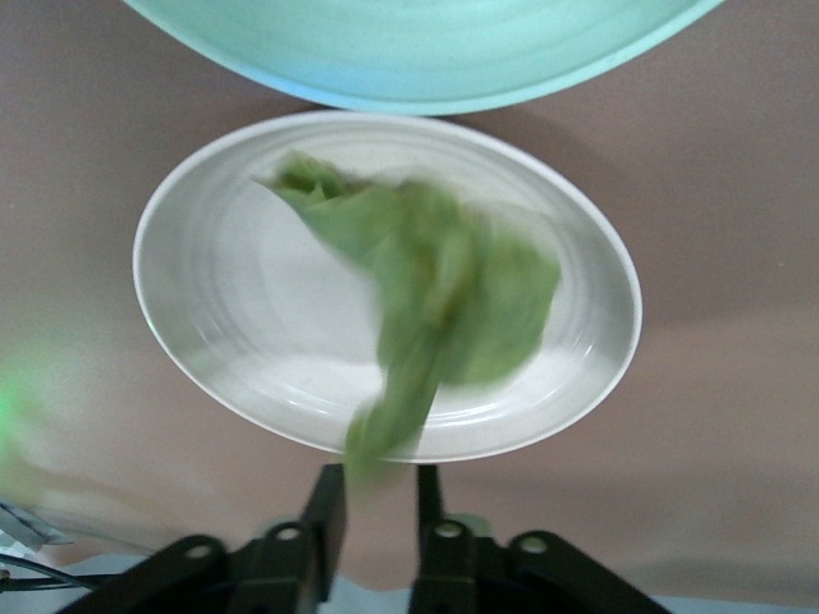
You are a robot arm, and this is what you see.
lettuce (x, y) = (435, 288)
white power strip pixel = no white power strip visible
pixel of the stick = no stick in this image
